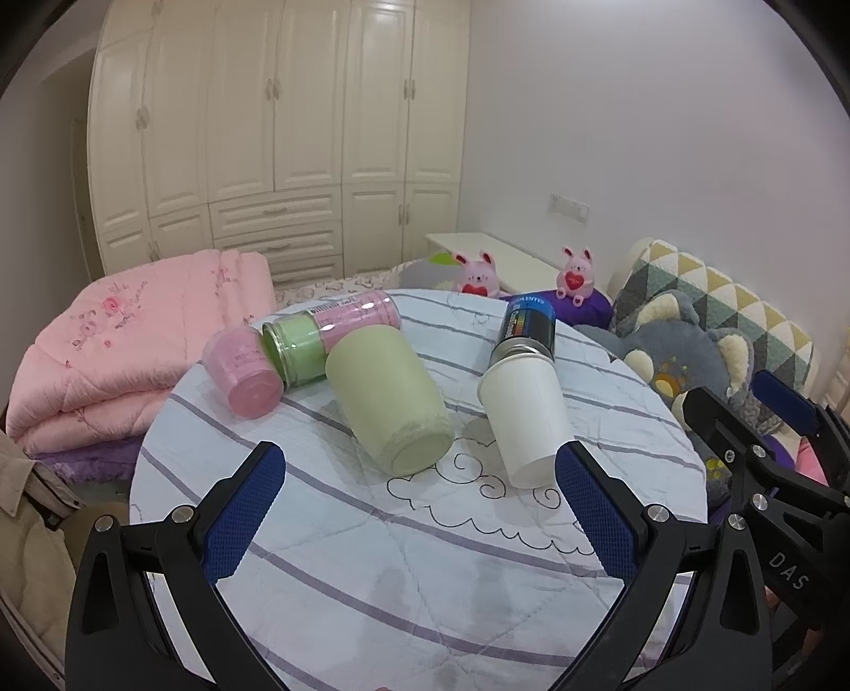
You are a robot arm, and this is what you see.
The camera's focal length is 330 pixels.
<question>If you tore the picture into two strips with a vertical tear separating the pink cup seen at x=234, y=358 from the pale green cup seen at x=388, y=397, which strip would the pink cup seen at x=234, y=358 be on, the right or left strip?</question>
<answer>left</answer>
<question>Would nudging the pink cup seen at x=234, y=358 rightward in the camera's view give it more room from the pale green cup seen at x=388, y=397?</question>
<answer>no</answer>
